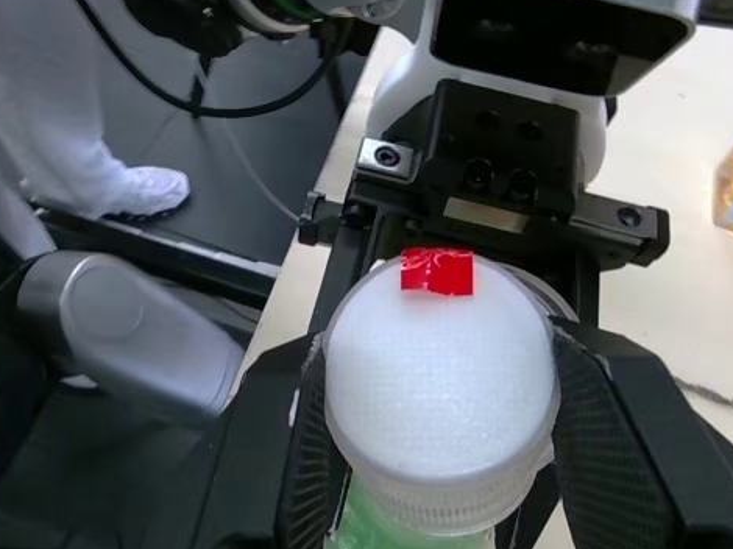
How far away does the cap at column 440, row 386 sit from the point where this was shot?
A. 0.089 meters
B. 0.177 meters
A. 0.089 meters
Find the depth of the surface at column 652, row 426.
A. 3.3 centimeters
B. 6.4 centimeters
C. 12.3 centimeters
B. 6.4 centimeters
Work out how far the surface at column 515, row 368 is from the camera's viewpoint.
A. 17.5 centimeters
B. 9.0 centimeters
B. 9.0 centimeters
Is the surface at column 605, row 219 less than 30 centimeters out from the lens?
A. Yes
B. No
A. Yes
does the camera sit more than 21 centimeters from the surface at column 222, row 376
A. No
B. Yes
B. Yes
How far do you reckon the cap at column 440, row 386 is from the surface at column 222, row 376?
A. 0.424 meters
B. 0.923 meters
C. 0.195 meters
A. 0.424 meters
